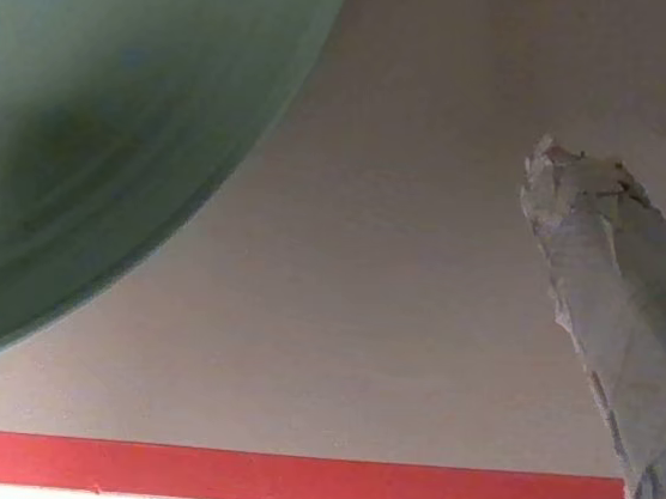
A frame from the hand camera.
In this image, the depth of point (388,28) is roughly 138 mm.
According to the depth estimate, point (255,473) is 139 mm from the camera.
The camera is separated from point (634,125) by 144 mm.
